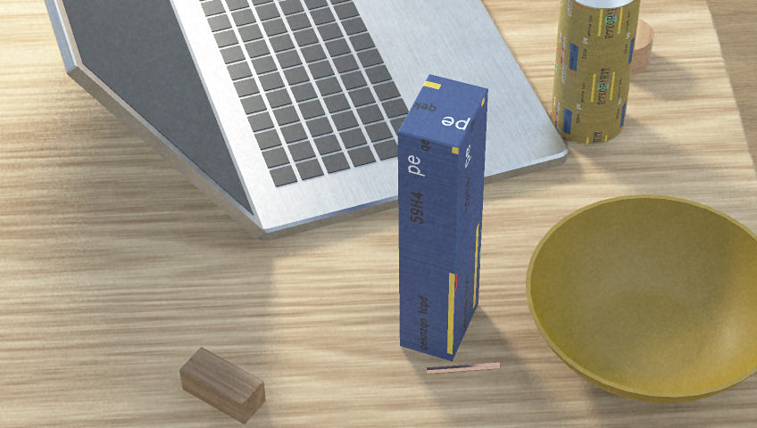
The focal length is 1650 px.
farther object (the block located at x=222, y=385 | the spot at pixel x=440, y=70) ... The spot at pixel x=440, y=70.
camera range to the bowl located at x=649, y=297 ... 107 centimetres.
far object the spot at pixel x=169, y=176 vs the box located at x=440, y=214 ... The spot at pixel x=169, y=176.
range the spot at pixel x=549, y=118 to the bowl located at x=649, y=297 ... 17 centimetres.
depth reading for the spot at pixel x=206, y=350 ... 103 centimetres.
